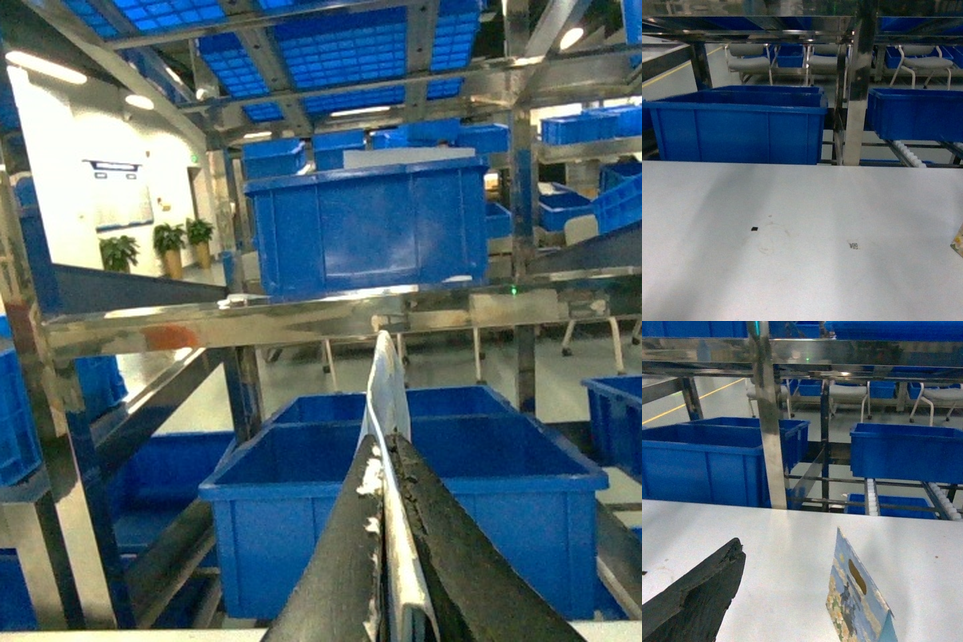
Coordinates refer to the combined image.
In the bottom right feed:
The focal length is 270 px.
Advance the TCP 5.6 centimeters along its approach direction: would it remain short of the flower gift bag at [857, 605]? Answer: yes
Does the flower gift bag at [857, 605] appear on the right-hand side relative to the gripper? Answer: yes
